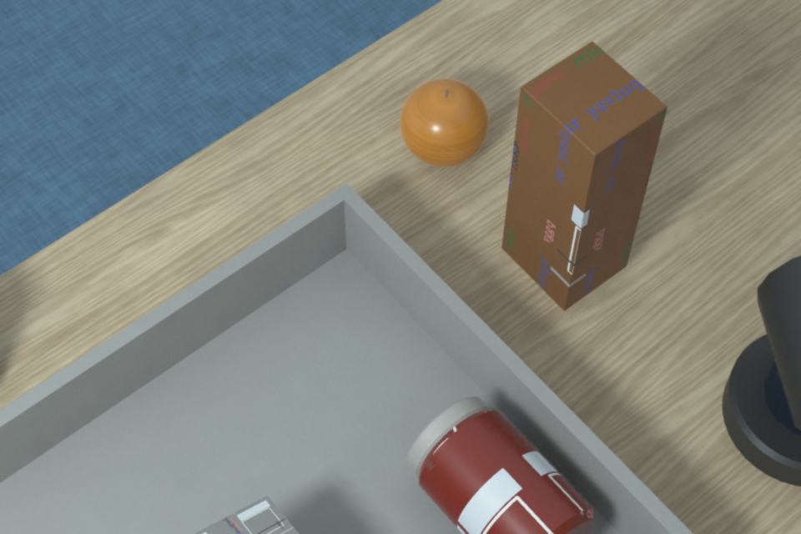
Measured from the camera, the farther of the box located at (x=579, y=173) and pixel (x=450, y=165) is pixel (x=450, y=165).
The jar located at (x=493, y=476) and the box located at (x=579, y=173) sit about 0.23 m from each other.
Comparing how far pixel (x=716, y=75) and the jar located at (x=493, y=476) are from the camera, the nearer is the jar located at (x=493, y=476).
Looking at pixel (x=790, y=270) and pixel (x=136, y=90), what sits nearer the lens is pixel (x=790, y=270).
